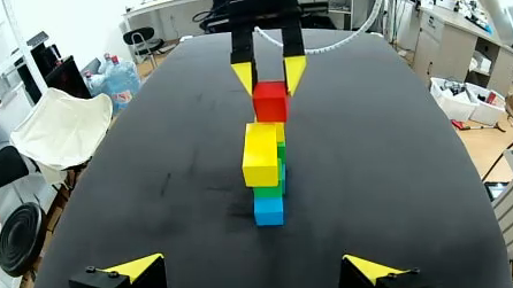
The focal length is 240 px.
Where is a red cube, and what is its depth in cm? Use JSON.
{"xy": [269, 93], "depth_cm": 21.7}
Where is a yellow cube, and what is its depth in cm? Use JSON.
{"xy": [259, 150], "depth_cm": 22.4}
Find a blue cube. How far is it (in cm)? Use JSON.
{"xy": [267, 208], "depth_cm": 25.1}
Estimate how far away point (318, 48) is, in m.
0.571
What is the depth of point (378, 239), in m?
0.241
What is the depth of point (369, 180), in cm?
29.4
